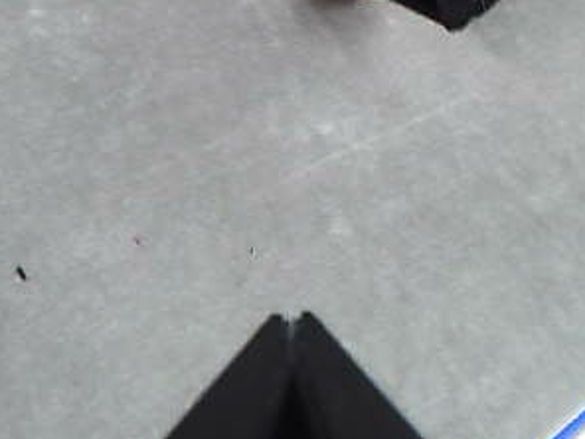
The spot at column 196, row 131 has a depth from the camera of 36.1 centimeters.
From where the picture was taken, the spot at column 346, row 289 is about 36.8 centimeters away.
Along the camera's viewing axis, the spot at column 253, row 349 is 11.0 centimeters out.
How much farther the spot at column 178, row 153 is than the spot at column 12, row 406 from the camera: 6.0 centimeters.
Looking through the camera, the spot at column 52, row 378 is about 30.1 centimeters away.
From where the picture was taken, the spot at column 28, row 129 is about 32.7 centimeters away.
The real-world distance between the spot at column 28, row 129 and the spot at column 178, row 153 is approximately 5.8 centimeters.
